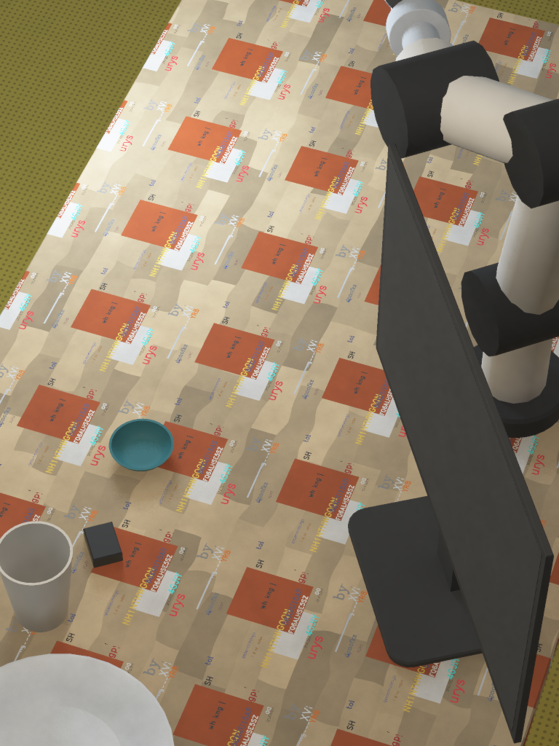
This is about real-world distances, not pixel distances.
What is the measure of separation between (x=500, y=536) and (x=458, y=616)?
0.324 meters

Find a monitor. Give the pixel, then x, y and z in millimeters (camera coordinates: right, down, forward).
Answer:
(477, 500), at (204, 131, 2310)

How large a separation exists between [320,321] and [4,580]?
587 millimetres

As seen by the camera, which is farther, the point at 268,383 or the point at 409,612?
the point at 268,383

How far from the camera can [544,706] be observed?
3299mm

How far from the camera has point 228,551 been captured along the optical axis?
2.613 metres

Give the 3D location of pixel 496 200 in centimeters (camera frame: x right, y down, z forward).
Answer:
(28.6, -22.7, 297.0)

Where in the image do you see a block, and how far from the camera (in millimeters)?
(102,544), 2596 millimeters

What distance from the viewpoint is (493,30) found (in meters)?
3.179

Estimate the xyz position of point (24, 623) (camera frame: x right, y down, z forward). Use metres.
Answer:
(-0.287, 0.282, 2.534)

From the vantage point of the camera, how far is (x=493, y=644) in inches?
92.73

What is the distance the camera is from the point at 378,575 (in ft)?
8.465

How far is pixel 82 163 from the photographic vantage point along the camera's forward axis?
399.5 cm

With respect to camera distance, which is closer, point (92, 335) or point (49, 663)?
point (49, 663)

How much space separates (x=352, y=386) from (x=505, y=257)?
0.326m

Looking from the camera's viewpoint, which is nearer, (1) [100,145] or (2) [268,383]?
(2) [268,383]

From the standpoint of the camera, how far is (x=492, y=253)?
291.1 cm

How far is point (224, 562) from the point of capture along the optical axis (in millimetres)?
2603

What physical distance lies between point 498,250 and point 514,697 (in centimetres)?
78.2
